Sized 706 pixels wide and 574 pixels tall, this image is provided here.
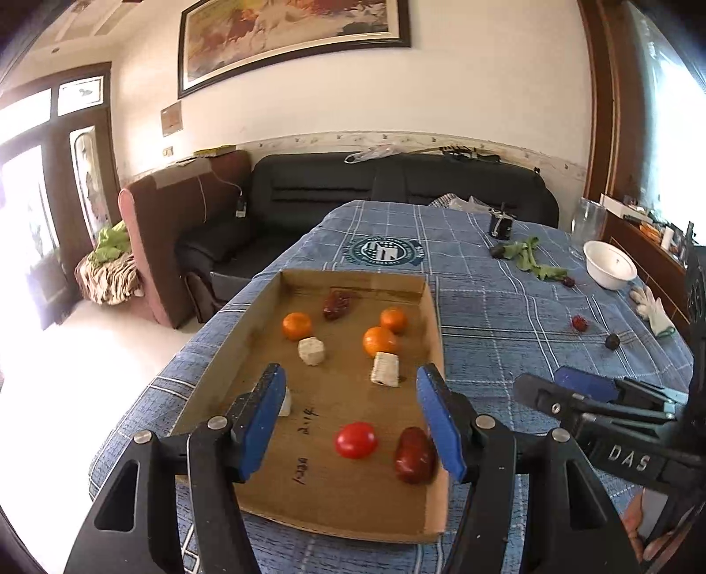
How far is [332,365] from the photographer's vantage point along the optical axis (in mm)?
273

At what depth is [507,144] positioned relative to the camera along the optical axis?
1.240m

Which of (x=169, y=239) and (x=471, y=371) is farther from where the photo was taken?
(x=169, y=239)

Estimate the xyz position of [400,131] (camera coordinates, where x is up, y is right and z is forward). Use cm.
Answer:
(100.0, 29.4, 140.1)

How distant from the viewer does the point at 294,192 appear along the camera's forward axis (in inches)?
59.50

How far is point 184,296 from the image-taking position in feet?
4.620

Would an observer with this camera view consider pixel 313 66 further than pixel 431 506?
Yes

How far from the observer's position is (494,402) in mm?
228

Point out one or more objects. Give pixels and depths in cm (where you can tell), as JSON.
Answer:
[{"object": "cardboard tray", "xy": [435, 322], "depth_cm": 27.8}, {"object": "black sofa", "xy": [397, 190], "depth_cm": 134.1}, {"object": "wrinkled dark date", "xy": [336, 305], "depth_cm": 33.1}, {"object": "red tomato", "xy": [355, 439], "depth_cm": 18.0}, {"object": "white chunk", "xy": [285, 401]}, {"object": "dark red date", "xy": [414, 455], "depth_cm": 16.8}]

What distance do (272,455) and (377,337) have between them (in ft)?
0.490

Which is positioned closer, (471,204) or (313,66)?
(471,204)

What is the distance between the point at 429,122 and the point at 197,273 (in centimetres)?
158.3

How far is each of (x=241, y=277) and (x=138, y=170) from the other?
238.9 cm

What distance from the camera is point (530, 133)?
1146 mm

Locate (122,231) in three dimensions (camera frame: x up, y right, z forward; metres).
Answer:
(0.531, -1.838, 1.551)

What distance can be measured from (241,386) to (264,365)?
36 mm

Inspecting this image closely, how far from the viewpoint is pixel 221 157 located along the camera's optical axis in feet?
4.658

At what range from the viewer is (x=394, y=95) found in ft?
4.197
